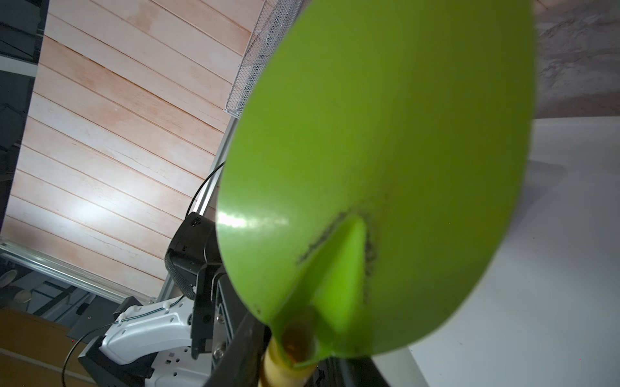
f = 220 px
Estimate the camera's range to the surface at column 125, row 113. 22.5 inches.
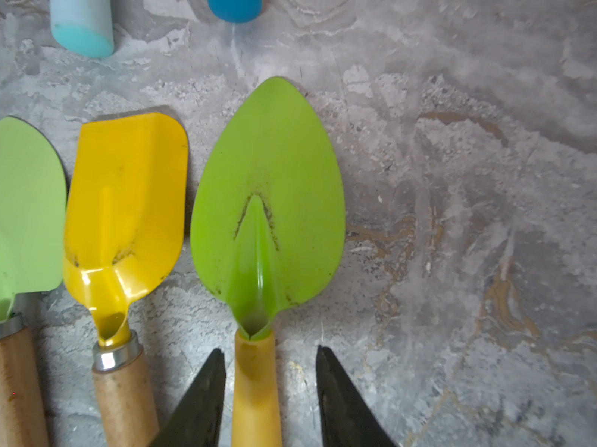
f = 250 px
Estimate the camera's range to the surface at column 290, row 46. 4.9 inches.
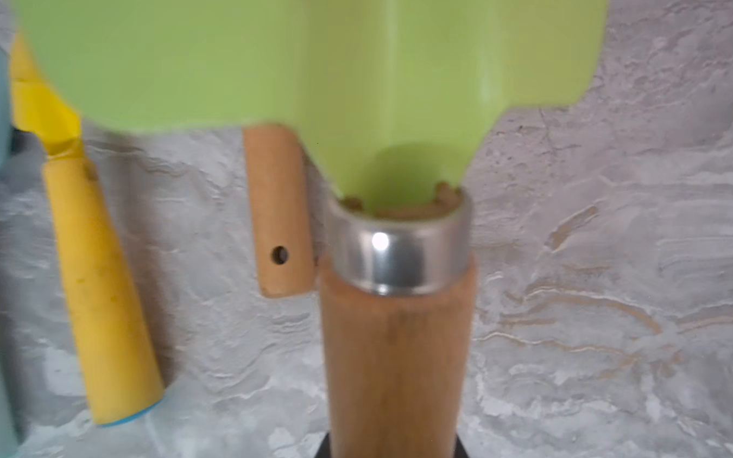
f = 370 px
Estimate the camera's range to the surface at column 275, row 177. 5.7 inches.
